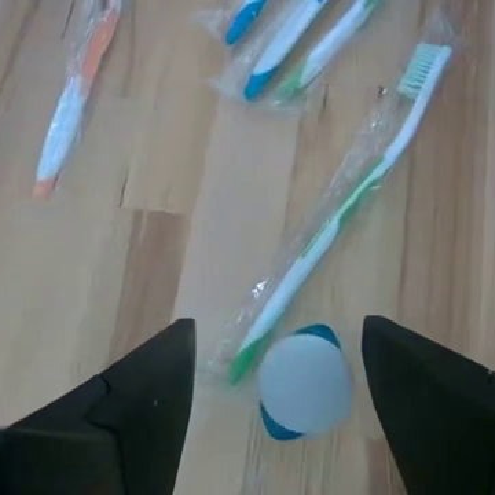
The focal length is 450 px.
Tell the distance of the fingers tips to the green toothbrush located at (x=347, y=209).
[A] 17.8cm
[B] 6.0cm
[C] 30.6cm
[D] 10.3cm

[D] 10.3cm

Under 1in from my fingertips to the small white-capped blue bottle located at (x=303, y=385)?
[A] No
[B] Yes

[B] Yes

